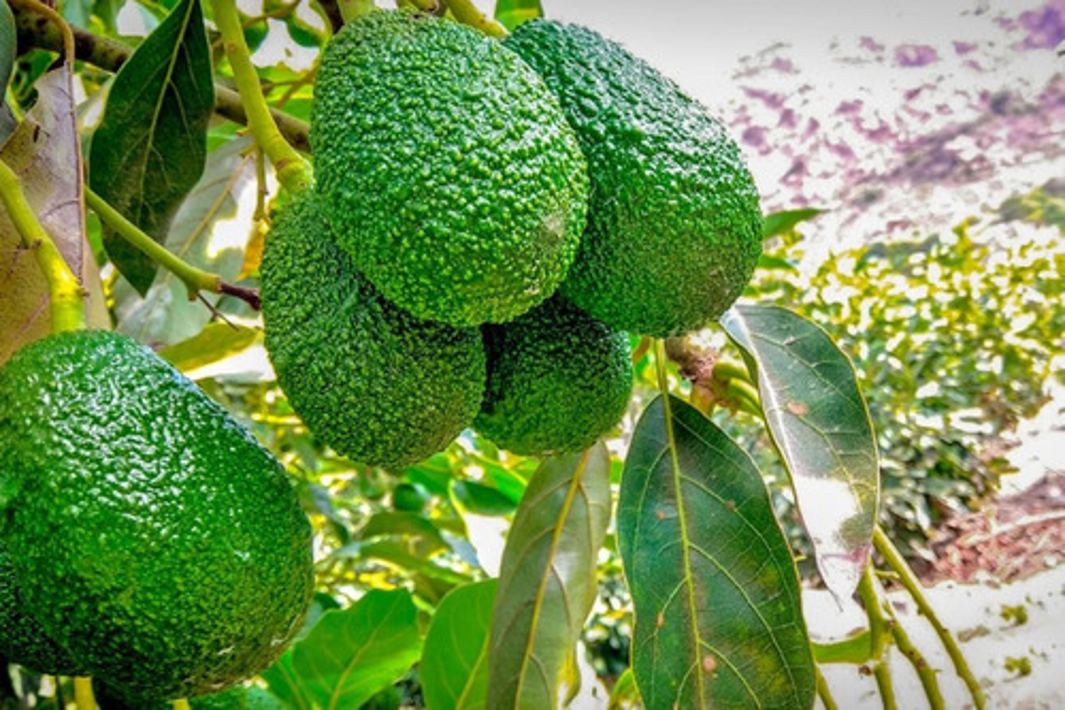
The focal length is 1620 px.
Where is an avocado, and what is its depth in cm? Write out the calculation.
Pixel: (446, 169)
Edges: (358, 18), (529, 308)
Span in the image = sqrt((529 - 358)^2 + (308 - 18)^2) = 337 px
Physical span ≈ 9.1 cm
Distance = focal length * physical span / span in the image = 1620 * 9.1 / 337 = 43.7 cm
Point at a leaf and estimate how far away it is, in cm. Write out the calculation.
Pixel: (708, 572)
Edges: (661, 397), (744, 706)
Span in the image = sqrt((744 - 661)^2 + (706 - 397)^2) = 320 px
Physical span ≈ 10.9 cm
Distance = focal length * physical span / span in the image = 1620 * 10.9 / 320 = 55.2 cm
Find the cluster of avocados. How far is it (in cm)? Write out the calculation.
Pixel: (493, 237)
Edges: (271, 357), (714, 122)
Span in the image = sqrt((714 - 271)^2 + (357 - 122)^2) = 501 px
Physical span ≈ 14.3 cm
Distance = focal length * physical span / span in the image = 1620 * 14.3 / 501 = 46.2 cm
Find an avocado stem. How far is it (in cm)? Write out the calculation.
Pixel: (167, 256)
Edges: (86, 203), (256, 308)
Span in the image = sqrt((256 - 86)^2 + (308 - 203)^2) = 200 px
Physical span ≈ 6.6 cm
Distance = focal length * physical span / span in the image = 1620 * 6.6 / 200 = 53.5 cm
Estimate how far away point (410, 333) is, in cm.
45.9
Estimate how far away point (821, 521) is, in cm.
50.0
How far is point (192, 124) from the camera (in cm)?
58.7
